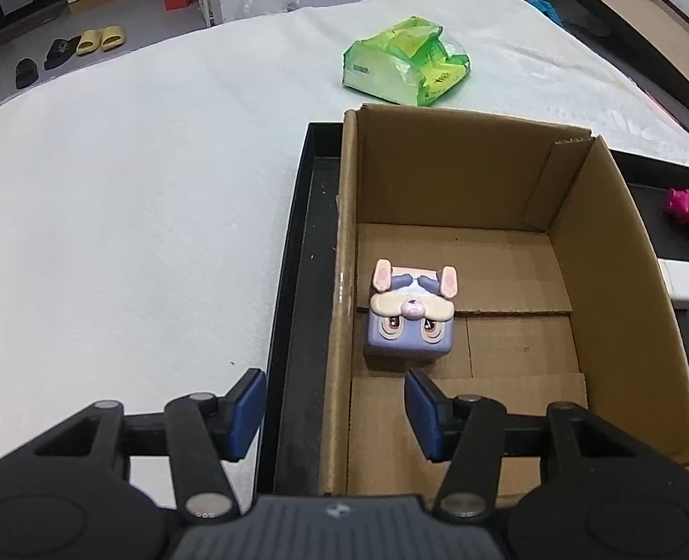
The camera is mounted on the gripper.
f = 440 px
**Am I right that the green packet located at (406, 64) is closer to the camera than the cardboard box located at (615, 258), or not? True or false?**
false

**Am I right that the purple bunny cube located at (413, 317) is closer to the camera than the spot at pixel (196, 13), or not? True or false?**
true

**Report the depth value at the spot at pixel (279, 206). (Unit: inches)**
I'd say 12.3 in.

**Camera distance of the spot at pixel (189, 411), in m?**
Looks like 0.092 m.

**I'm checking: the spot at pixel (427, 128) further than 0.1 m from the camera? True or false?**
true

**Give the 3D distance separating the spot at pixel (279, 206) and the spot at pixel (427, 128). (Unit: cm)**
About 13.2 cm.

